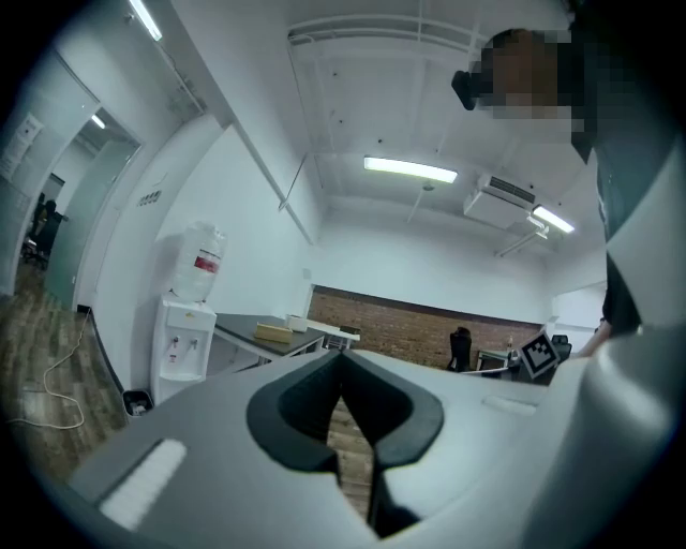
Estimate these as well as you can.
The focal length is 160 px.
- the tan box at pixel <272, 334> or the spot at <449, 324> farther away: the spot at <449, 324>
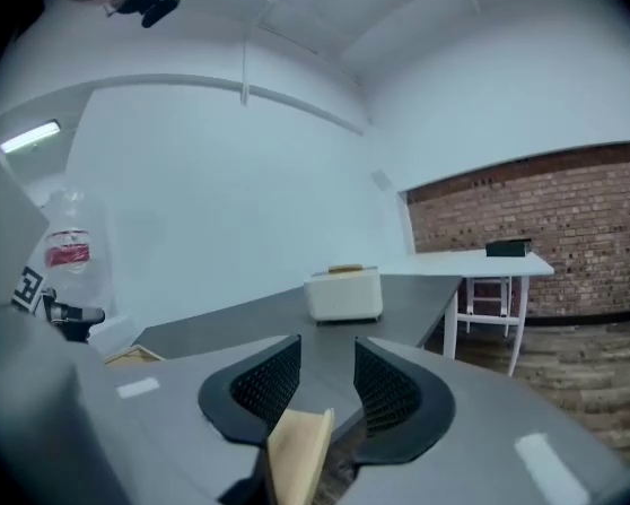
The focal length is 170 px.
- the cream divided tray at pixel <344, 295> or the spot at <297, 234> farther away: the spot at <297, 234>
